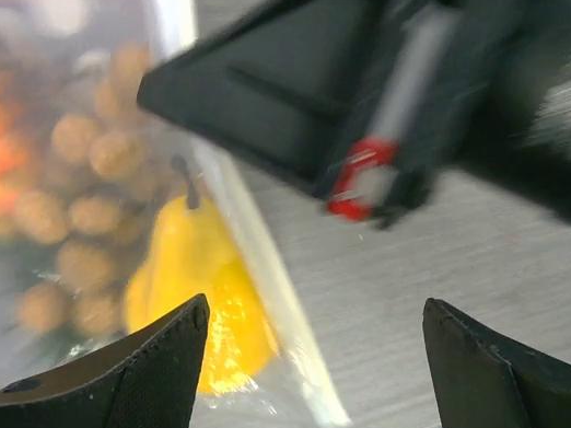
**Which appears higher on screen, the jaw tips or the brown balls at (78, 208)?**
the brown balls at (78, 208)

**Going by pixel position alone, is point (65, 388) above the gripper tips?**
no

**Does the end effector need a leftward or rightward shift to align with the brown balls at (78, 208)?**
left

